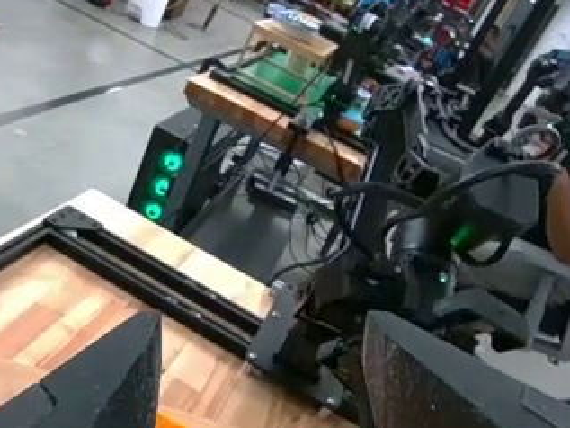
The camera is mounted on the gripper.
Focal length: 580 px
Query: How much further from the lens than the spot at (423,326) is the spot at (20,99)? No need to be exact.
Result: 2.7 m
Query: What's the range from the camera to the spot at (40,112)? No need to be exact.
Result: 3.1 m
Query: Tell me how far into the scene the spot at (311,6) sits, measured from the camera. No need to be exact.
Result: 2.2 m
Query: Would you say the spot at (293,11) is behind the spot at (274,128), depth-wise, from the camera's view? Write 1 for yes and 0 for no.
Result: 1
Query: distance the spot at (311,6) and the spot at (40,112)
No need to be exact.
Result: 1.7 m
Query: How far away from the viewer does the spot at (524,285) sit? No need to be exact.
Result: 2.0 m
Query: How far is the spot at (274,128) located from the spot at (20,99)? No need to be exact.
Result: 2.1 m
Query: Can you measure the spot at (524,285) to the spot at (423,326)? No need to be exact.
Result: 1.7 m
